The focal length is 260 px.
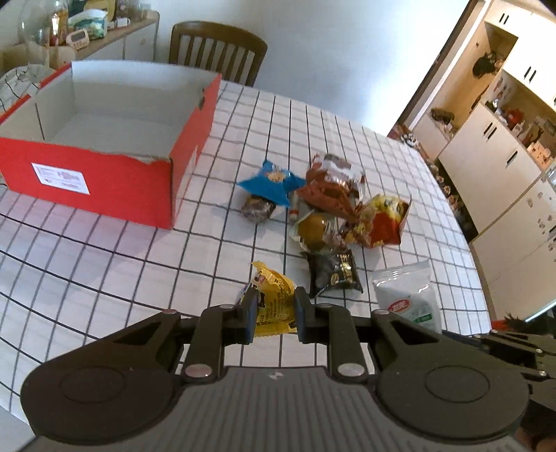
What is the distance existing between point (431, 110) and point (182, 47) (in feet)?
8.743

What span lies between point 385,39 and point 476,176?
1563mm

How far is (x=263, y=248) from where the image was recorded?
29.8cm

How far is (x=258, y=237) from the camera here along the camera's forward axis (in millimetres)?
303

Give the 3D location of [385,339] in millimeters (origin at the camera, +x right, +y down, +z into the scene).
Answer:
(35, 34, 73)

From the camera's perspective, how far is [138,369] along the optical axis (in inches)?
2.12

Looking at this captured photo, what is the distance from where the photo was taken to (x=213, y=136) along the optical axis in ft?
1.275

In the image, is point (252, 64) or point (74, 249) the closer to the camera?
point (74, 249)

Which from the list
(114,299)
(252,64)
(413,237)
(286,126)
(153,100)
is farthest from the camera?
(252,64)

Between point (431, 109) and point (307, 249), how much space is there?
118.33 inches

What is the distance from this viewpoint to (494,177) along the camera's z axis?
1.502 meters

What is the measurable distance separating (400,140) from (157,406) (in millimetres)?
2946

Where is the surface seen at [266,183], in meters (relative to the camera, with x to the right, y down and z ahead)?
(-0.010, -0.057, 0.306)

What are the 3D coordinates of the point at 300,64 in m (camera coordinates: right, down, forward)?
(0.114, -0.750, 0.989)

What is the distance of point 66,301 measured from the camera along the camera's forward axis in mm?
186

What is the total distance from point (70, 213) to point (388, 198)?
399 mm

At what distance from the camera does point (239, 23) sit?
0.828 meters

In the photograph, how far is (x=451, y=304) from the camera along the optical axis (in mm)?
341

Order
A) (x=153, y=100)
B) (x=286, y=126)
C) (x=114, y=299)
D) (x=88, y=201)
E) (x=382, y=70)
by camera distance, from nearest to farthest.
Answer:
(x=114, y=299), (x=88, y=201), (x=153, y=100), (x=286, y=126), (x=382, y=70)

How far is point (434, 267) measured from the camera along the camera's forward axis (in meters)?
0.375

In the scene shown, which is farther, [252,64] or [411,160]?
[252,64]

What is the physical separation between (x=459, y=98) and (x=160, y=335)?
3391 millimetres

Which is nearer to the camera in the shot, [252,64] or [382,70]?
[252,64]
